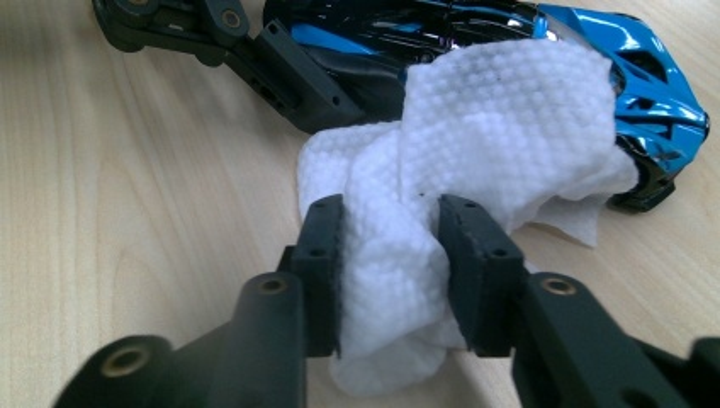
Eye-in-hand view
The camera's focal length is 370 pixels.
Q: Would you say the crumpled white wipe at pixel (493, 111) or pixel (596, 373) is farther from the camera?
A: It would be the crumpled white wipe at pixel (493, 111).
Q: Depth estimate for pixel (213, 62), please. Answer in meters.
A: I'd say 0.113 meters.
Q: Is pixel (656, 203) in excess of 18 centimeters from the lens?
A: Nope
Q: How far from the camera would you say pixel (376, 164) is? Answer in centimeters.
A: Maybe 9.2 centimeters.
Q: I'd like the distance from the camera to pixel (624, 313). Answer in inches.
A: Estimated at 4.2 inches.
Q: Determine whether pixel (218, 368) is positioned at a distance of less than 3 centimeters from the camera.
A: Nope
